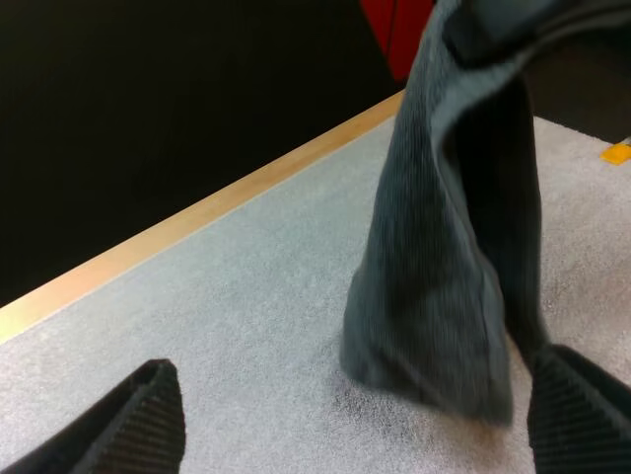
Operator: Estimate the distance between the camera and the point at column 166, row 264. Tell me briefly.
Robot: Somewhere near 653mm.
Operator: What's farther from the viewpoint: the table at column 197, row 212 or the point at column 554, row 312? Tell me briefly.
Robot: The table at column 197, row 212 is the farther one.
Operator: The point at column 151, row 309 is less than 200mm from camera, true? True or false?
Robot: false
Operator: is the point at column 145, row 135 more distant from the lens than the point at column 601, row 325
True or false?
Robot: true
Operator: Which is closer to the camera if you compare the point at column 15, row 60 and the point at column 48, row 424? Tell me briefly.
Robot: The point at column 48, row 424 is the nearer one.
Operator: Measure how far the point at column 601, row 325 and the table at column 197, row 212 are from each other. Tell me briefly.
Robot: It comes to 451mm.
